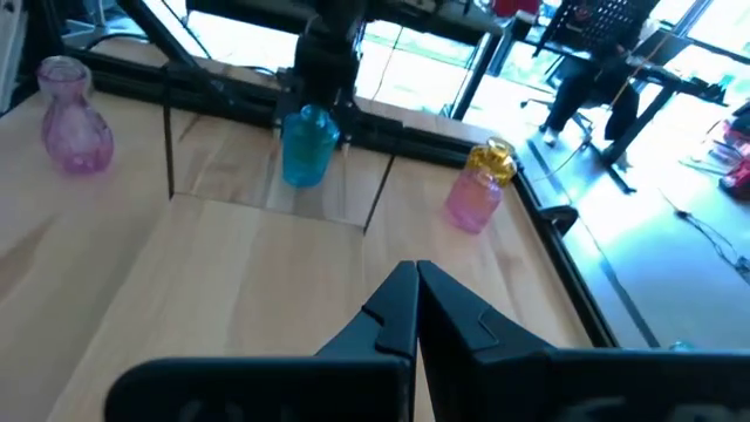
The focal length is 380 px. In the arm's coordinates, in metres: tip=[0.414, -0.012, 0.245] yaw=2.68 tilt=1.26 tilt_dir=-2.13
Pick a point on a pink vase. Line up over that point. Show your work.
Pink vase: at (76, 134)
Going straight down, the gripper lands: below the image
Offset right in the image ≈ -0.278 m
Offset up in the image ≈ 0.273 m
Image right, in the arm's axes = (cos(yaw), sin(yaw)) = (cos(2.68), sin(2.68)) = (-0.895, 0.445)
Image up, in the arm's axes = (-sin(yaw), cos(yaw)) = (-0.445, -0.895)
Move = offset right × image right + offset up × image up = -0.278 × (-0.895, 0.445) + 0.273 × (-0.445, -0.895) = (0.127, -0.368) m
New position = tip + move = (0.414, -0.012) + (0.127, -0.368) = (0.541, -0.380) m
Distance to move = √(0.127² + (-0.368)²) = 0.389 m
Already lined up (within 0.02 m)? 0.389 ≥ 0.02, so no
